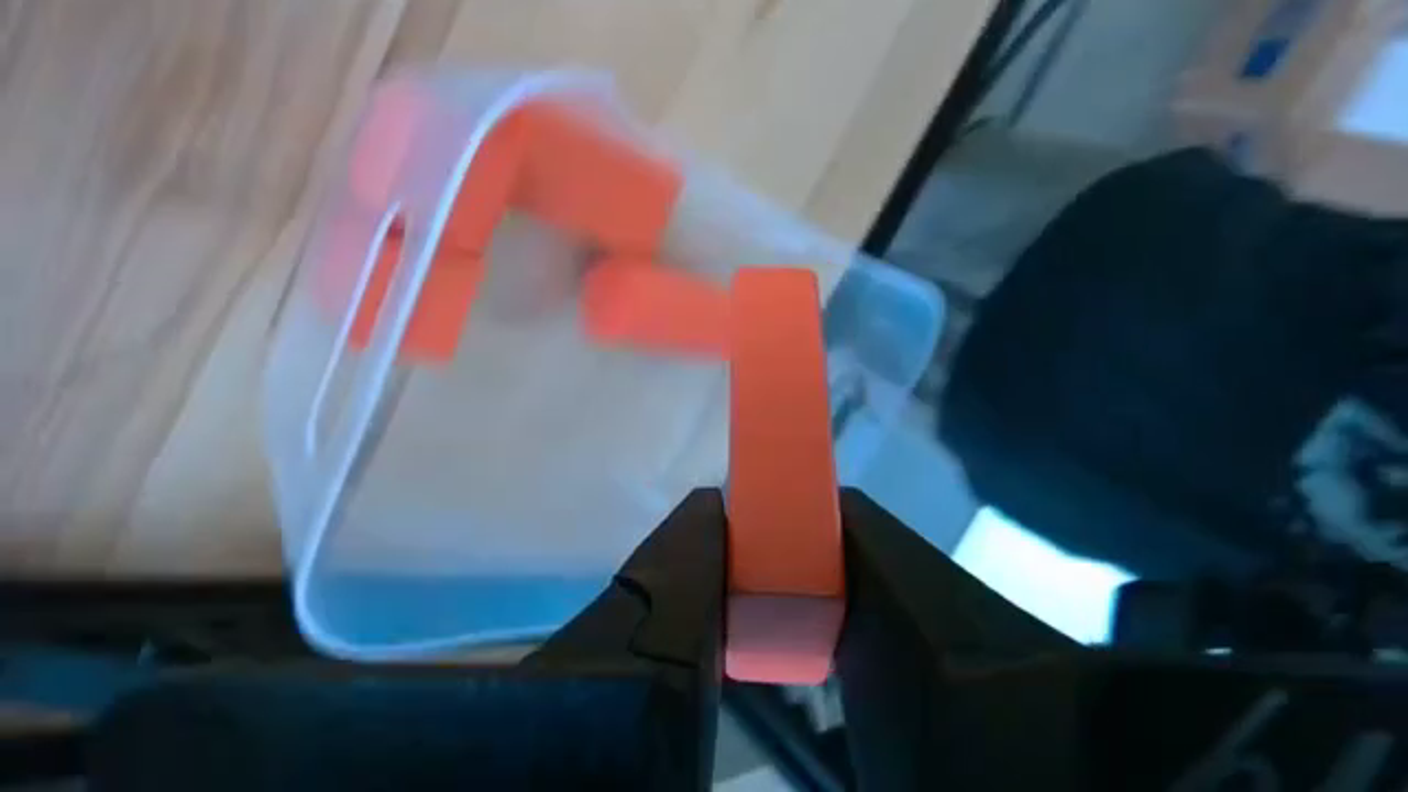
The red-orange bar at (775, 419) width?
1.3 cm
